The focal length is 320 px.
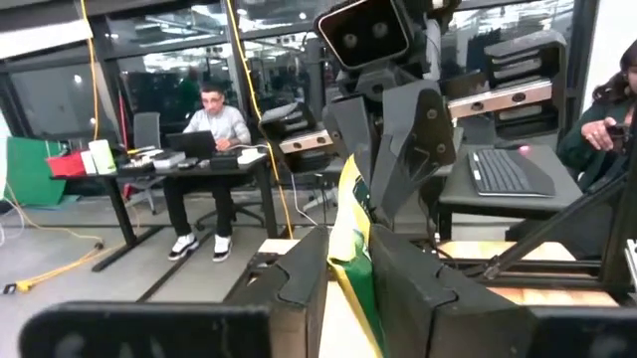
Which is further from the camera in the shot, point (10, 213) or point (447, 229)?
point (10, 213)

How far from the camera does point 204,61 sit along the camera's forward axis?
3.523 meters

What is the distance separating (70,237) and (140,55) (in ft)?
6.861

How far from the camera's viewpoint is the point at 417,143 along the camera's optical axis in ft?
0.621

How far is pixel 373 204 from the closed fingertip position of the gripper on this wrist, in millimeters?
52

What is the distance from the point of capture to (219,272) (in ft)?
7.858

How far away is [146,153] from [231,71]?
1.376 m

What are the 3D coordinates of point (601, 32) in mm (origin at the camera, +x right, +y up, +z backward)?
(2210, 1184, -2518)

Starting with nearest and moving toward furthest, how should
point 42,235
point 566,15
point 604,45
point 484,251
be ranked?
point 484,251, point 604,45, point 566,15, point 42,235

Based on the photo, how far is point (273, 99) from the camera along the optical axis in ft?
11.782

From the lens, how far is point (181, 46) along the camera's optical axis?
3504 mm

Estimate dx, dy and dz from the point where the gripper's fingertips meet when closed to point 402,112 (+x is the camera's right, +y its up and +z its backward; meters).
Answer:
(0.034, 0.057, -0.066)

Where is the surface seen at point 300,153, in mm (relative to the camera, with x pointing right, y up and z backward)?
(-16, 22, -247)

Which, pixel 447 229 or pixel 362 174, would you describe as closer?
pixel 362 174

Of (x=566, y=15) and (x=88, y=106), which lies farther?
(x=88, y=106)

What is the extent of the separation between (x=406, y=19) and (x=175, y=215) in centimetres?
286.0

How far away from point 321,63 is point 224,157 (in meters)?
1.385

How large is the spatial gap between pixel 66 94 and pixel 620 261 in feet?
16.142

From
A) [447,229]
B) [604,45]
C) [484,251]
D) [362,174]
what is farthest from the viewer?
[604,45]

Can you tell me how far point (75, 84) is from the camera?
3.716 m

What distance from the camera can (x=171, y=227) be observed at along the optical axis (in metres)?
3.298

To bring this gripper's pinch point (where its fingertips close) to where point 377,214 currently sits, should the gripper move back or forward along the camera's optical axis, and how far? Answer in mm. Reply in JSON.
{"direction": "forward", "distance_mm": 45}

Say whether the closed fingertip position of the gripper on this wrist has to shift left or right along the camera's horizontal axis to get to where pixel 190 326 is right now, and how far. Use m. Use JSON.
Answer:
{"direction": "left", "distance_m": 0.025}

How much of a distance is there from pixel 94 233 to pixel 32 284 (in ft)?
2.847

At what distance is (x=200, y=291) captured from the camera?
2.193 metres

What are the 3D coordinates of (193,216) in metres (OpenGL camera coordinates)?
(-1.331, -0.354, -3.343)

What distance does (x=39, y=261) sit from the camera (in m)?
2.859
